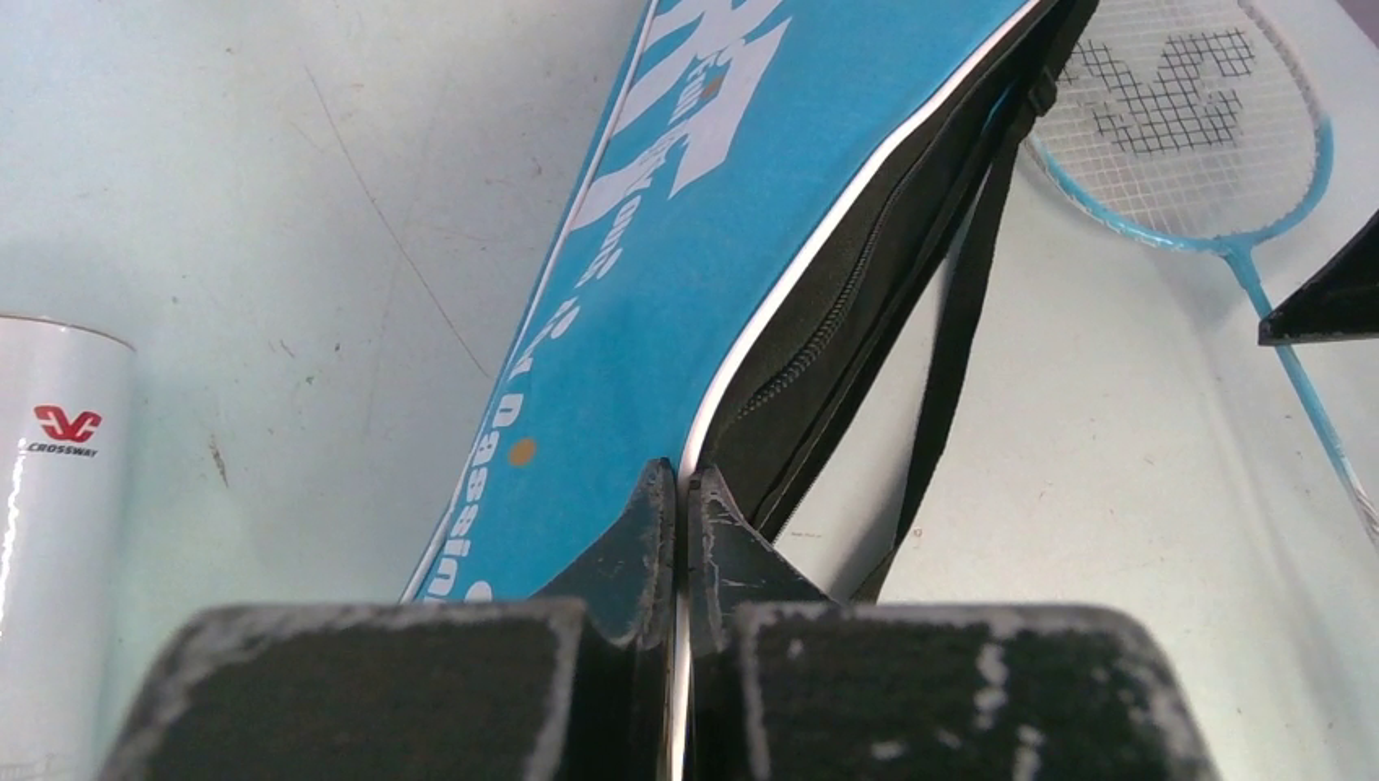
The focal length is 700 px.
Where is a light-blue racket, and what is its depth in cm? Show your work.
Pixel: (1179, 142)
Endpoints: (1073, 53), (1319, 199)
Size in pixels = √((1319 − 1073)² + (199 − 53)²) = 286 px
Actual size ≈ 18.4 cm
Distance from the camera = focal length × actual size / size in pixels = 700 × 18.4 / 286 = 45.0 cm
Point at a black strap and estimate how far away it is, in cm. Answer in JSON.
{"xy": [970, 277], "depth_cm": 39.0}
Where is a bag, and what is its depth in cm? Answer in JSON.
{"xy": [817, 126], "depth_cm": 16.6}
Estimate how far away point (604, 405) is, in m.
0.162
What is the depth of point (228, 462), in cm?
29.8
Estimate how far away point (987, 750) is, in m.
0.030
